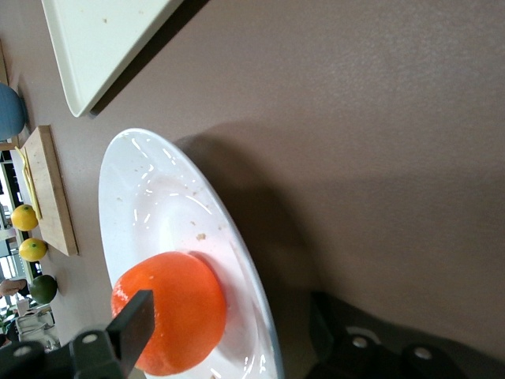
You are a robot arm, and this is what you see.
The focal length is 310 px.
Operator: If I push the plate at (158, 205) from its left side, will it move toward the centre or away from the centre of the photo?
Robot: Toward the centre.
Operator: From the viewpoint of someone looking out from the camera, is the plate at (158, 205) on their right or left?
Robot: Left.
